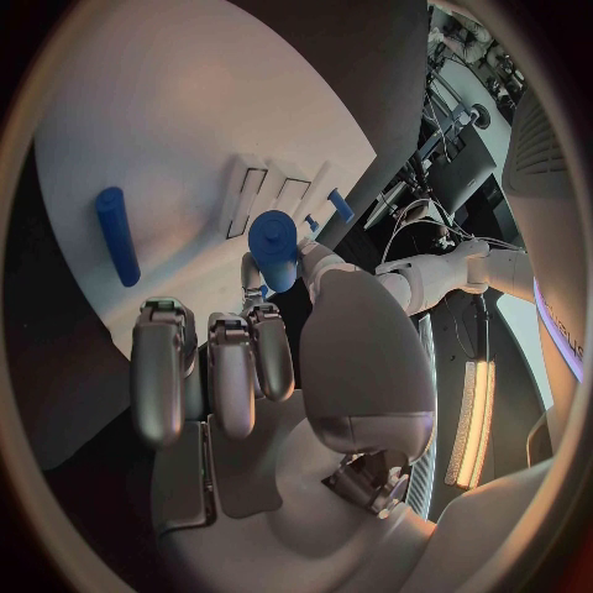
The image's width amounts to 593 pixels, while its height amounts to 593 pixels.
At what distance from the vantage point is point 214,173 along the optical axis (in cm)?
8.7

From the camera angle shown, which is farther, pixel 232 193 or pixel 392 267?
pixel 392 267

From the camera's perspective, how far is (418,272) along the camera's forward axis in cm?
30.4

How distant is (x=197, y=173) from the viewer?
7.8cm

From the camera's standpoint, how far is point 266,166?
0.102 m

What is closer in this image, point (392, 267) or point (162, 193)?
point (162, 193)

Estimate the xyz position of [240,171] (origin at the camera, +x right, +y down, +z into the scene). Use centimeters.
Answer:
(-3.3, -6.5, 9.3)

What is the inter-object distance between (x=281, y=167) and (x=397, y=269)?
329 millimetres

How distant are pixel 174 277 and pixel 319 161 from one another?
16.8 centimetres

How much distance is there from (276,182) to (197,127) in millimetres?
65

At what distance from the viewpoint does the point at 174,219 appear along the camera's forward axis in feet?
0.289

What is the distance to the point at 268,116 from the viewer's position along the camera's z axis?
8.1 cm

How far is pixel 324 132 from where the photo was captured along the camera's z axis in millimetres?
122

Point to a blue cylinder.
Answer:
[117, 236]

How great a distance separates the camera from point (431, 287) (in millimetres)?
298

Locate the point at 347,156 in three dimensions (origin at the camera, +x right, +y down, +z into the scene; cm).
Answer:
(7.2, -14.5, 17.9)

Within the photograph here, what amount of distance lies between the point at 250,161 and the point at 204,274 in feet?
0.349

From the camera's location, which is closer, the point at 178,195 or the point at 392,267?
the point at 178,195
